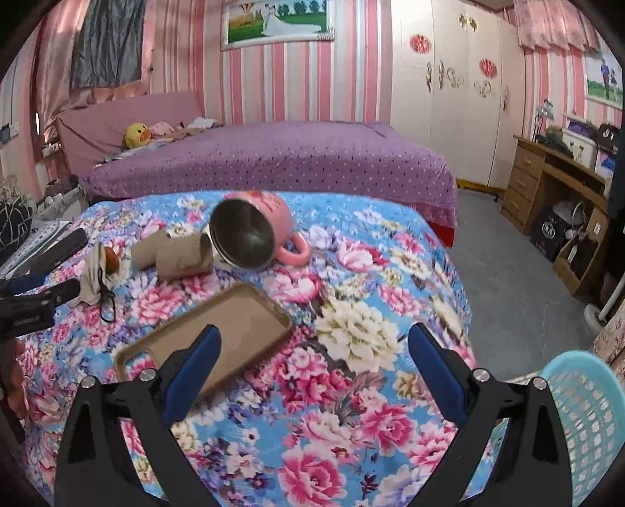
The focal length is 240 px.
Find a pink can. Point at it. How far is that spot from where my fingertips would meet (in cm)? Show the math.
Where the fingertips would meet: at (315, 322), depth ≈ 12.9 cm
Pink can: at (250, 226), depth ≈ 23.0 cm
Ahead = object depth - fingertip depth = 23.0 - 12.9 = 10.1 cm
Right of the fingertips ≈ -6.2 cm
Down from the fingertips ≈ -6.6 cm
Total distance = √(ahead² + right² + down²) = √(10.1² + (-6.2)² + (-6.6)²) = 13.6 cm
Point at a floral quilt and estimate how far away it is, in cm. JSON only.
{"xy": [337, 421], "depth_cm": 12.2}
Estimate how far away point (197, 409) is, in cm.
12.5
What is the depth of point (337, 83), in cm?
217.8
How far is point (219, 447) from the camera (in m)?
0.10
